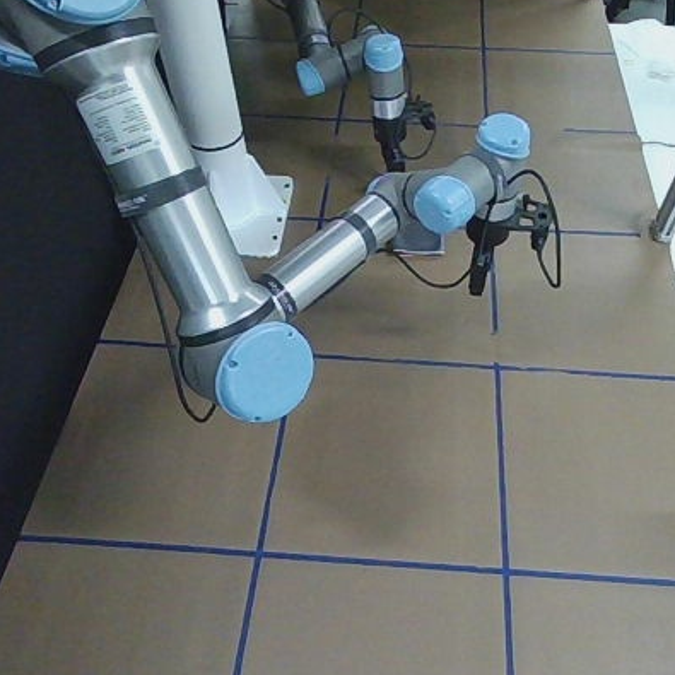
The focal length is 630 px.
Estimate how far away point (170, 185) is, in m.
0.623
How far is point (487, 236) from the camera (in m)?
1.027
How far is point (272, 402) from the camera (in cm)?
71.0
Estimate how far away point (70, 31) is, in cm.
54.4
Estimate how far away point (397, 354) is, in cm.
125.7
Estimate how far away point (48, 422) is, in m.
1.282
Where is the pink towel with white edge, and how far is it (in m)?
(414, 238), 1.430 m
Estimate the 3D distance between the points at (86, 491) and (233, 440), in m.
0.260
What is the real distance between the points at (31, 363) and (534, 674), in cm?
103.9
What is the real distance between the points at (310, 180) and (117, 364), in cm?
66.3
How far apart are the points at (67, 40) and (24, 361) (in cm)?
77.9
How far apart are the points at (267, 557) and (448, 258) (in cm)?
75.6
